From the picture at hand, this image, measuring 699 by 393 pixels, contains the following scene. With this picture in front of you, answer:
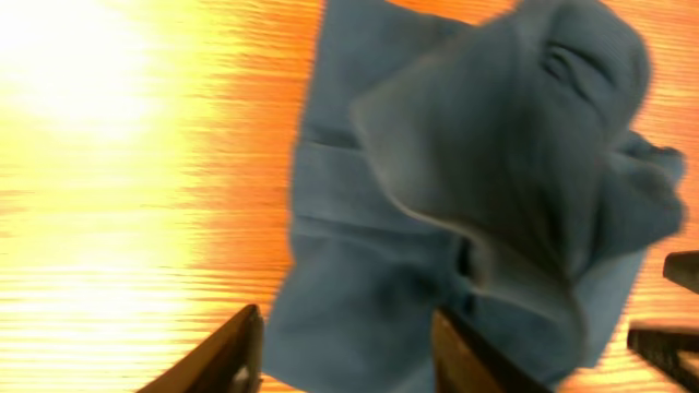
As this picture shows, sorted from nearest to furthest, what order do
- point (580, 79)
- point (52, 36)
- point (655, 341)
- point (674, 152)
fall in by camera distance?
point (655, 341)
point (52, 36)
point (580, 79)
point (674, 152)

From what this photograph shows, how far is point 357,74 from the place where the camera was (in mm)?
212

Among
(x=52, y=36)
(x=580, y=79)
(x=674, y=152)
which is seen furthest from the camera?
(x=674, y=152)

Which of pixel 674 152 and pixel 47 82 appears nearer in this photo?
pixel 47 82

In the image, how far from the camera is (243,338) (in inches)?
3.05

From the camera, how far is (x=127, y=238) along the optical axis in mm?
212

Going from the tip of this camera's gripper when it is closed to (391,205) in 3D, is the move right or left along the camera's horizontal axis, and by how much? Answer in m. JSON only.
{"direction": "right", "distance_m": 0.027}

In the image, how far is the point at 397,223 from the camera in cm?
23.1

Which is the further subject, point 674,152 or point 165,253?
point 674,152

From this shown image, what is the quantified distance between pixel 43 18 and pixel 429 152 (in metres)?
0.22

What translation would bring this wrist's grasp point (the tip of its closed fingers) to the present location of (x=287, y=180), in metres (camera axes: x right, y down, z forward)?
(-0.038, -0.044, 0.124)

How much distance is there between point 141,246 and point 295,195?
9.8 cm

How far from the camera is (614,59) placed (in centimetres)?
22.8

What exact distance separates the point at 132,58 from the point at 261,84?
0.227 feet

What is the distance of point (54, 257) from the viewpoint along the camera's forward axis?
0.684 ft

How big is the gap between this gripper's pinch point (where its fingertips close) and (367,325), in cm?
14.6

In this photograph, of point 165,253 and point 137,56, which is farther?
point 165,253

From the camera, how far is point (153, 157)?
20.4cm

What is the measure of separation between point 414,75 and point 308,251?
12.8 centimetres

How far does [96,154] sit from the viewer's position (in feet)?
0.65

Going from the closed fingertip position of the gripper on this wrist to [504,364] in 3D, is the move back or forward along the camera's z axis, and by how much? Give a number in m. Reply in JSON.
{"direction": "back", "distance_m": 0.032}

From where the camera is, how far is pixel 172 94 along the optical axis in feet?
0.65

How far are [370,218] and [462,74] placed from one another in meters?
0.11

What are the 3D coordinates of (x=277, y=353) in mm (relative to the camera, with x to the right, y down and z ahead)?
(-47, 101, 229)

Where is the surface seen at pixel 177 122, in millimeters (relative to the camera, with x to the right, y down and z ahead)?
(-99, -43, 202)

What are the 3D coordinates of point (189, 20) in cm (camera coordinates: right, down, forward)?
(-8.7, -9.6, 19.0)

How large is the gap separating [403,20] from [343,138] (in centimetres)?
7.7
